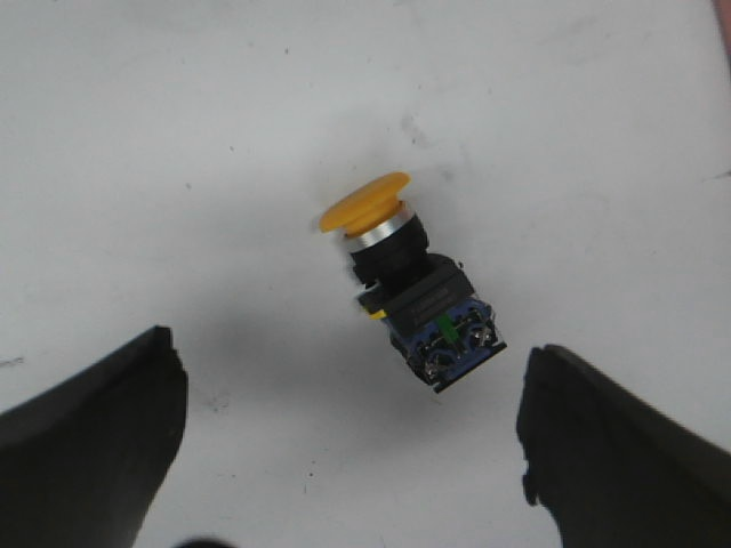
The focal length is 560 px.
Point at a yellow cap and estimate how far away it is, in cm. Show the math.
Location: (374, 202)
Opposite edges: (328, 231), (408, 182)
Span in the image = √((408 - 328)² + (231 - 182)²) = 94 px
Actual span ≈ 3.4 cm
Depth = focal length · actual span / span in the image = 560 · 3.4 / 94 = 20.3 cm
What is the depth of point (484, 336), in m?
0.204
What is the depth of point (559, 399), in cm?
10.2
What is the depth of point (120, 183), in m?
0.213
